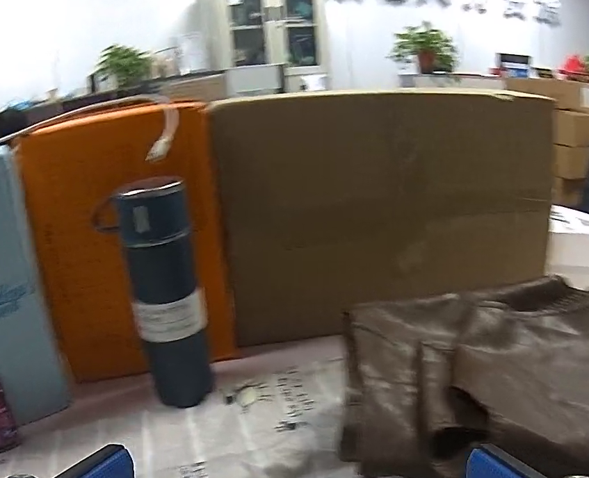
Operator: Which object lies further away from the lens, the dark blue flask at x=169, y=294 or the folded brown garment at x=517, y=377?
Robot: the dark blue flask
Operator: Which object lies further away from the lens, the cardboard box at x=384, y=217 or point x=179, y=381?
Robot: the cardboard box at x=384, y=217
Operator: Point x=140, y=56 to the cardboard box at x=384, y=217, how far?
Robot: approximately 341.5 cm
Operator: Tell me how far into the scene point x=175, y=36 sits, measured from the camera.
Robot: approximately 373.1 cm
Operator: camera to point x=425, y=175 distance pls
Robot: approximately 57.5 cm
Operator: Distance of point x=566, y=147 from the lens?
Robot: approximately 224.2 cm
